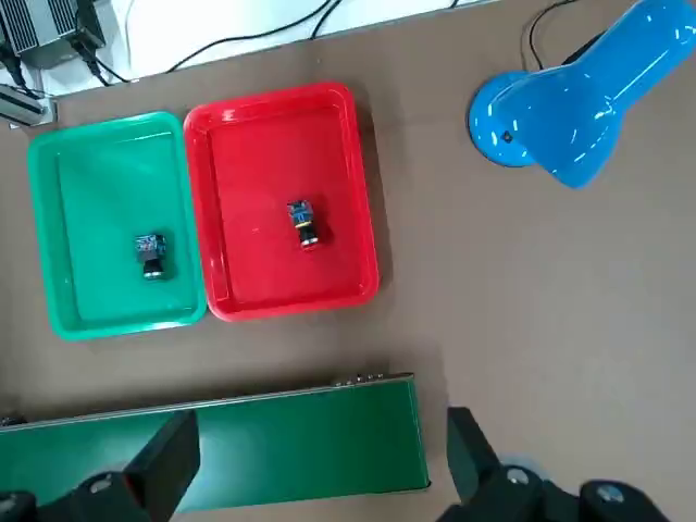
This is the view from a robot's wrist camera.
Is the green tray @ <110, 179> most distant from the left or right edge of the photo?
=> Right.
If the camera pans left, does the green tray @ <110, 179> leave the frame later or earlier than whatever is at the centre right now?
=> Later.
